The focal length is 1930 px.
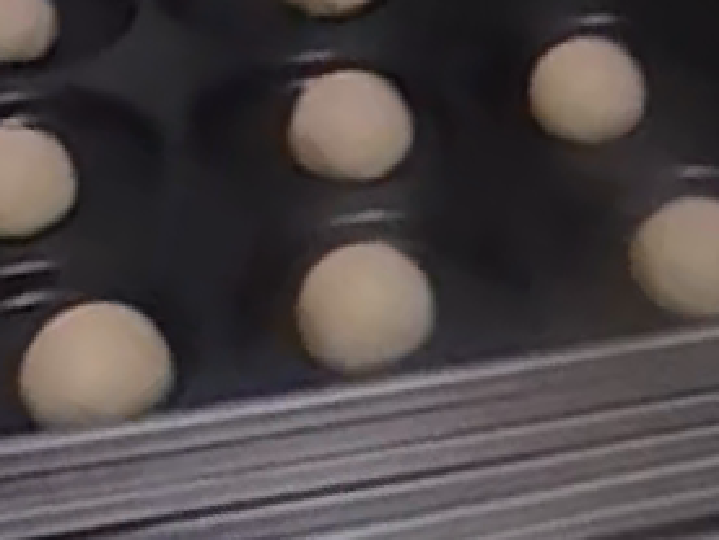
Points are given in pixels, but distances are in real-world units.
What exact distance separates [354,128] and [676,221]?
0.450ft

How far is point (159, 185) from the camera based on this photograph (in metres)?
0.742

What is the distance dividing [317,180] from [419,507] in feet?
0.532

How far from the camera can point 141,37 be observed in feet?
2.754

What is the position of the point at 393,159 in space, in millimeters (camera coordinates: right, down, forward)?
(13, -43, 746)

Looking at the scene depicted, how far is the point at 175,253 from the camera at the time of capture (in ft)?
2.382

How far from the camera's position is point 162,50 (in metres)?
0.833

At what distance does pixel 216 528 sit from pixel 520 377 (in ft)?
0.356

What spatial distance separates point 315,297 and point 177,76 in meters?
0.196

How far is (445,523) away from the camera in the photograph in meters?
0.632

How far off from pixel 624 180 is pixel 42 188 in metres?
0.216

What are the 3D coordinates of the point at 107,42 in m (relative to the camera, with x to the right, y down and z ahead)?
(-0.109, -0.099, 0.839)

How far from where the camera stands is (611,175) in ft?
2.381

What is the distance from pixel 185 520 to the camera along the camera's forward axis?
61.3 cm

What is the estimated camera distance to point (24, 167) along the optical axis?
28.15 inches

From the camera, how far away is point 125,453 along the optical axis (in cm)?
59.0

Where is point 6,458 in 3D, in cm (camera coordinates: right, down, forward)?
(-10.4, 5.5, 58.3)
